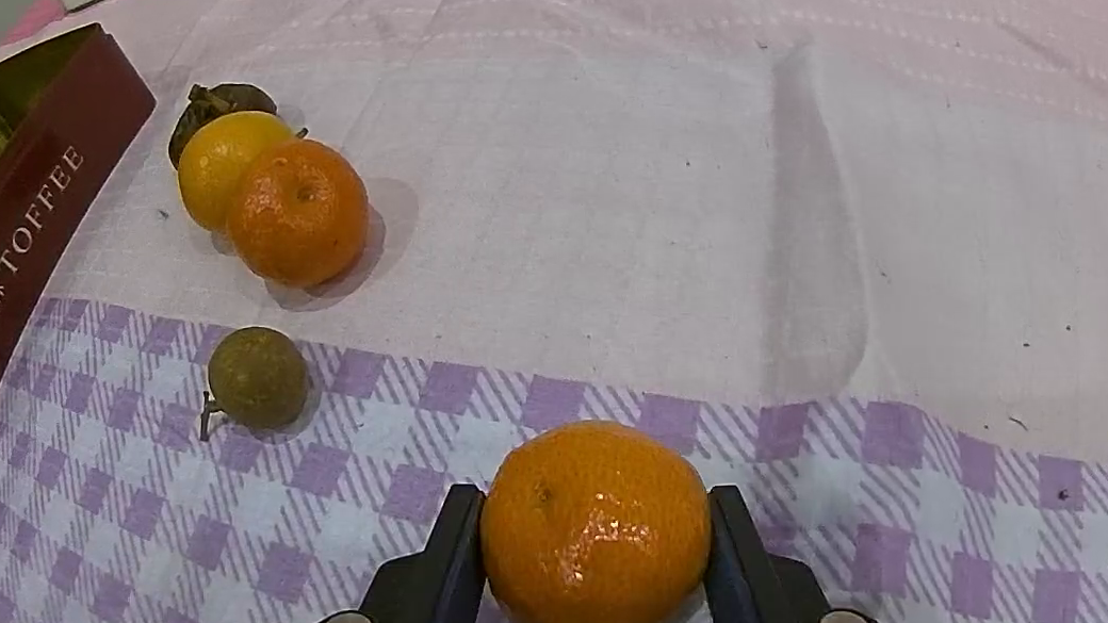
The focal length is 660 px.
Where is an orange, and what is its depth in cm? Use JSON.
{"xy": [592, 528], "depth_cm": 9.4}
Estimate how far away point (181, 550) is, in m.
0.134
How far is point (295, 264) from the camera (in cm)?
15.2
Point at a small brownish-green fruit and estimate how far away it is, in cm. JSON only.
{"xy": [255, 375], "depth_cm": 13.4}
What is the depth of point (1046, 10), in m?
0.193
